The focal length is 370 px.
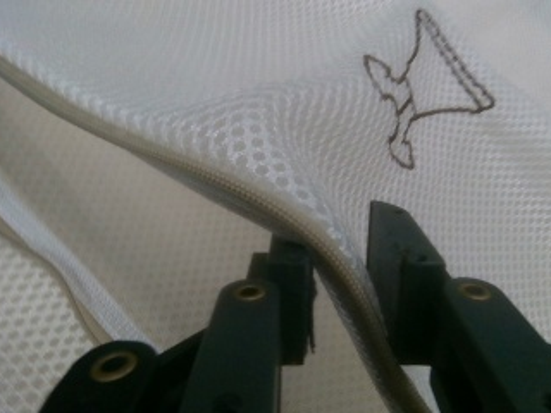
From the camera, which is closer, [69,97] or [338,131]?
[69,97]

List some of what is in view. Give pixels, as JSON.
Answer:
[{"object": "hanger emblem", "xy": [420, 95]}]

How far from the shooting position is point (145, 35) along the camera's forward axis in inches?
7.78

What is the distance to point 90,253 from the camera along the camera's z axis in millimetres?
136

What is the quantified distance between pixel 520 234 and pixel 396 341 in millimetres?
160

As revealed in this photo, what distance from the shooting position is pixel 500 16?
0.264 m

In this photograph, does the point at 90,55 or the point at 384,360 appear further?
the point at 90,55

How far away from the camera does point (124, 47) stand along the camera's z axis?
19.1cm

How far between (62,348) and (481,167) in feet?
0.690

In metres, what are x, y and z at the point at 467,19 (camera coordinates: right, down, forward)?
(0.136, -0.133, 0.254)

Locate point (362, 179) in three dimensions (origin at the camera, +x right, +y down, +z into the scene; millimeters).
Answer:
(44, -13, 184)

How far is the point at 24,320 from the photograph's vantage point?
110 millimetres

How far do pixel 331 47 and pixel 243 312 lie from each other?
0.187 meters

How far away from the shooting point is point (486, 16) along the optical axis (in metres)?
0.260

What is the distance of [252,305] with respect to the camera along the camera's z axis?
6.4 cm

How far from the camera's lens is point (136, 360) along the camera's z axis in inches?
2.27

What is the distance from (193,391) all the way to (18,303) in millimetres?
90
